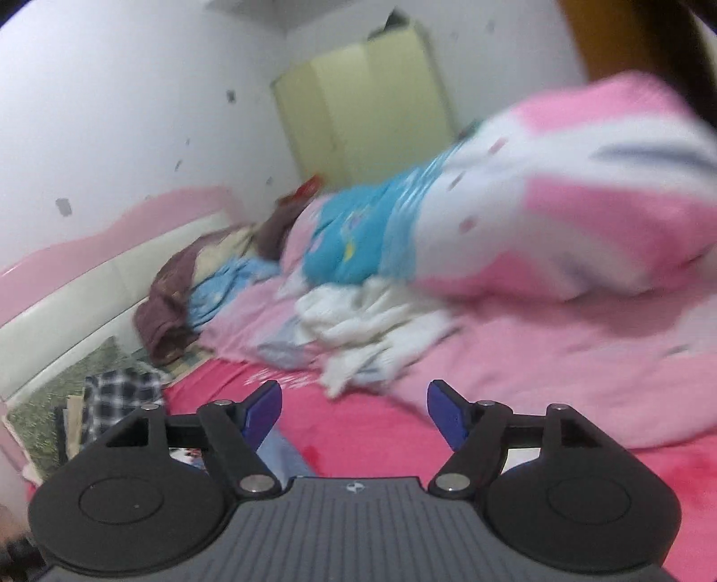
* **distance from camera to point (301, 135):** 200 cm
* **camera proximity point (210, 53) vs point (626, 403):** Point (626, 403)
* **lens-to-point (478, 79) distance:** 174 cm
